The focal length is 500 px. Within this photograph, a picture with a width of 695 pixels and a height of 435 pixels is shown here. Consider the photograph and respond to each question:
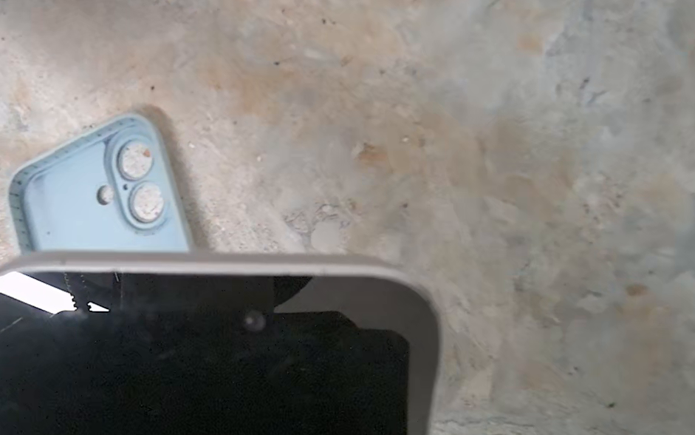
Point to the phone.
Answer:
(202,433)

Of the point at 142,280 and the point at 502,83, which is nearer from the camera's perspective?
the point at 142,280

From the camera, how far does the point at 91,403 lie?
0.066 m

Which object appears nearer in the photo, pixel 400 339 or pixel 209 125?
pixel 400 339

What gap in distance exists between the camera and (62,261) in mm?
63

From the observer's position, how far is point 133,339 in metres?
0.066

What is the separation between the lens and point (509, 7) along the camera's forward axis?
8.18 inches

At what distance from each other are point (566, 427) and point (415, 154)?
0.099 meters

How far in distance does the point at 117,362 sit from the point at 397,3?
6.86 inches

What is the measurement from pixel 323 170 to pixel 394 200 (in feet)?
0.091

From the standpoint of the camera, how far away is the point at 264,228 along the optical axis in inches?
7.66

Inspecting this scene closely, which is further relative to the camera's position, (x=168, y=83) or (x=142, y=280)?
(x=168, y=83)

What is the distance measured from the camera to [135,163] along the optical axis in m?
0.197

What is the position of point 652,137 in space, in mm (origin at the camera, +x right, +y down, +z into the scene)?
(90, -21, 203)

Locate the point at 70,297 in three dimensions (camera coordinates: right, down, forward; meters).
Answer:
(-0.039, 0.010, 0.063)

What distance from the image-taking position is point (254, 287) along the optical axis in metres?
0.070

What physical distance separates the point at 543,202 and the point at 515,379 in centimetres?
5.7

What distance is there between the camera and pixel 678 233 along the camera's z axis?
0.199m
